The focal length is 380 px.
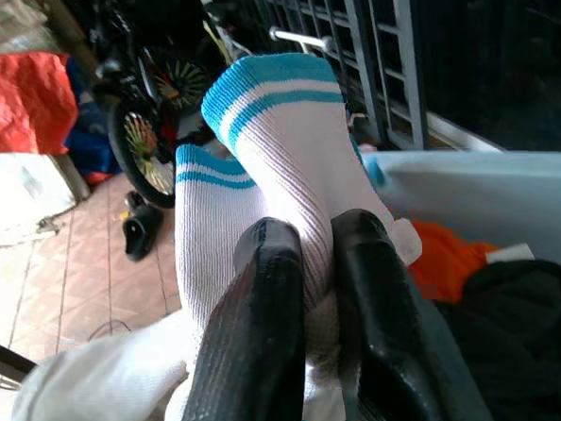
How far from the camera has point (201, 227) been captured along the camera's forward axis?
0.358ft

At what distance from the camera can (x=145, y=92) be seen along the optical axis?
4.711 feet

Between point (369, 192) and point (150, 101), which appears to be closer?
point (369, 192)

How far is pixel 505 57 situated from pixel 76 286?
1.572 metres

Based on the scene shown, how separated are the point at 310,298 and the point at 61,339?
4.521 ft

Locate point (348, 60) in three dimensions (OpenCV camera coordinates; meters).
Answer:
(0.213, -0.465, 1.187)

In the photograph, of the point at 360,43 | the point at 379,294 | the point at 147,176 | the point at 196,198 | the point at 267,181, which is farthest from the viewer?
the point at 147,176

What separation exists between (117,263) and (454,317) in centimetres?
131.0

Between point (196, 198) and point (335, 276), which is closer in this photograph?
point (335, 276)

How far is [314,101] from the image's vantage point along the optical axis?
0.100 metres

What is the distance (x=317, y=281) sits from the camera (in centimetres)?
7.7

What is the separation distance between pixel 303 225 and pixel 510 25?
1.305 metres

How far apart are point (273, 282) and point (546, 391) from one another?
7.86 inches

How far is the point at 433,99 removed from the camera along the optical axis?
1042mm

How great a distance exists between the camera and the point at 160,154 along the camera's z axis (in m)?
1.377

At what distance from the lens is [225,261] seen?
0.105m

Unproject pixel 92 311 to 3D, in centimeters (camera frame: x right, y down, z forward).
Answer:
(-59.9, 32.3, 124.3)

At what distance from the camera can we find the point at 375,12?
1.000m

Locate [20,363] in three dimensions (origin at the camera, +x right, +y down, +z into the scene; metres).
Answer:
(-0.658, 0.388, 0.997)

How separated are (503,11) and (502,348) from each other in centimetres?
115.1

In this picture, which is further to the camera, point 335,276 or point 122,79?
point 122,79

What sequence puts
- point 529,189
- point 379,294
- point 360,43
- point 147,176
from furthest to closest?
point 147,176
point 360,43
point 529,189
point 379,294

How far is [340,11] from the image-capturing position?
1112 mm
